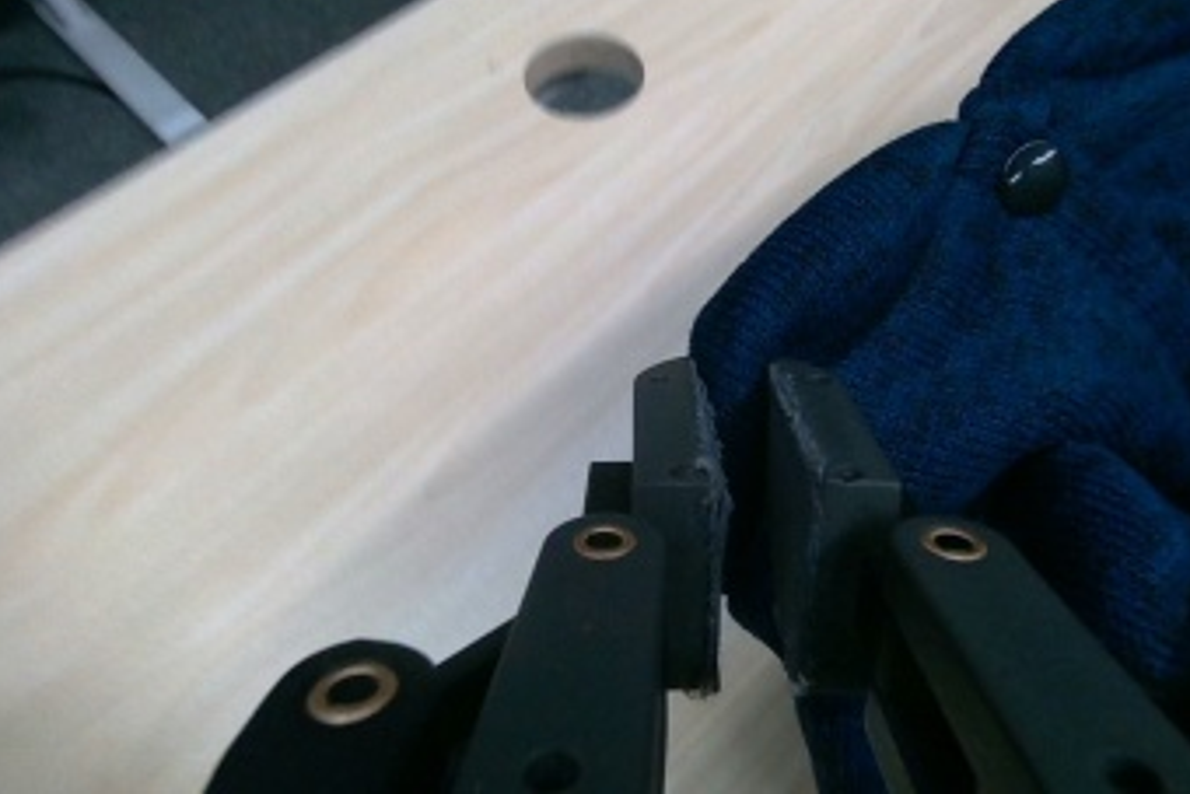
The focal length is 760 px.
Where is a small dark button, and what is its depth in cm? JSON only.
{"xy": [1034, 173], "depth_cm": 10.5}
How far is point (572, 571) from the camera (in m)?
0.067
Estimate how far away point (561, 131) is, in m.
0.303
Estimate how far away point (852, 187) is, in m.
0.098
